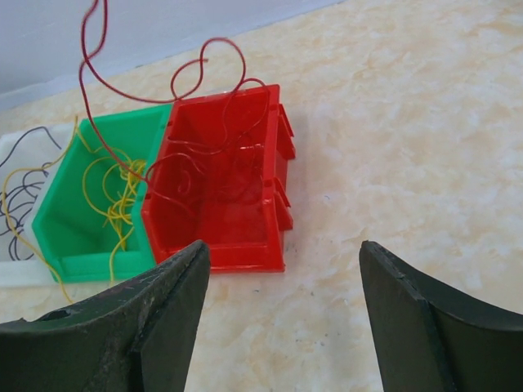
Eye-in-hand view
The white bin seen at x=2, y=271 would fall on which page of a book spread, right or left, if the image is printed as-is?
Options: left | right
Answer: left
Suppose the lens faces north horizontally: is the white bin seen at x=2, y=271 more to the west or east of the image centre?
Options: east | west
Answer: west
